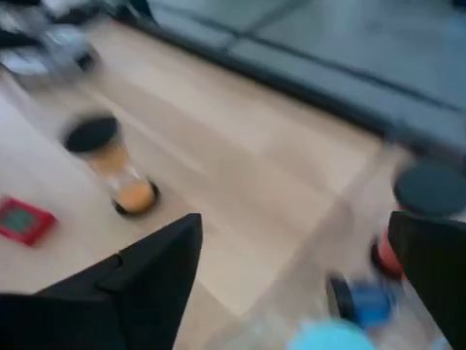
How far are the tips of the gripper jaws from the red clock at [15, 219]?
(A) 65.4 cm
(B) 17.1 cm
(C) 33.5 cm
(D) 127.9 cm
(C) 33.5 cm

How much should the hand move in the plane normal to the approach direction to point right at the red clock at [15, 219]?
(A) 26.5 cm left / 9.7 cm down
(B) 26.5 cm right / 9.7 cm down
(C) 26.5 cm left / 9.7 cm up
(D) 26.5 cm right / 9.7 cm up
(A) 26.5 cm left / 9.7 cm down

